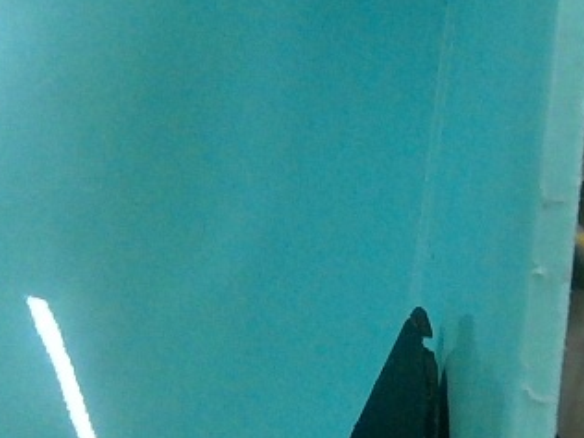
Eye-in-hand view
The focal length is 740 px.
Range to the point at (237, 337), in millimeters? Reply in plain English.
161mm.

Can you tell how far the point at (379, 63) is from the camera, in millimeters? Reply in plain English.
Roughly 162mm from the viewpoint.

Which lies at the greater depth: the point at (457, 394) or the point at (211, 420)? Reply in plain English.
That would be the point at (211, 420).

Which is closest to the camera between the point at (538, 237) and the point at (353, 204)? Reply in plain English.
Going with the point at (538, 237).

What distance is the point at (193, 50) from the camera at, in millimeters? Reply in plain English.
Close to 170mm.

